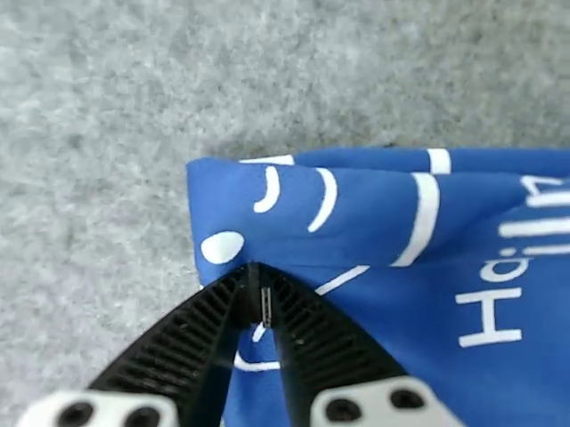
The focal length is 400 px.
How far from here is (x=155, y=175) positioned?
0.373 ft

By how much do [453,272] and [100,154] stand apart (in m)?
0.11

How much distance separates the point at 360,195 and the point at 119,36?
0.07 meters

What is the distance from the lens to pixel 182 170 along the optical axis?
4.47 inches

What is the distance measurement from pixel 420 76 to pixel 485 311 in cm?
7.3

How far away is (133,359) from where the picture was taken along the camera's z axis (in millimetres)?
86

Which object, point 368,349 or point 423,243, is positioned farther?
point 423,243

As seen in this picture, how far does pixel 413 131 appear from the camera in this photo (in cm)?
11.3

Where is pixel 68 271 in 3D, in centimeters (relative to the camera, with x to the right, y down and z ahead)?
(-6.2, 1.9, 12.2)

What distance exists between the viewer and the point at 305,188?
0.11m

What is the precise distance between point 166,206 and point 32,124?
4.1 centimetres

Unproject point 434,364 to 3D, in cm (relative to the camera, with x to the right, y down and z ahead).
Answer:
(5.0, 4.9, 12.8)

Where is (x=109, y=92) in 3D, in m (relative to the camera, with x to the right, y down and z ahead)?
(-0.043, -0.031, 0.107)

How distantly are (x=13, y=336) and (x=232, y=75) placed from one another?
0.11m

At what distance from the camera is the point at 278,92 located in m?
0.11

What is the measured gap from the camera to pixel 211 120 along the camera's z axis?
4.33 inches

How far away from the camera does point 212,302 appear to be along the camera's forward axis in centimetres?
10.6

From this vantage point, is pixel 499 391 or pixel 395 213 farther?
pixel 499 391

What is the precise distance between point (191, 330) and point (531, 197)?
9.4cm

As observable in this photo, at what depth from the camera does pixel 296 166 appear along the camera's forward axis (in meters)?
0.10
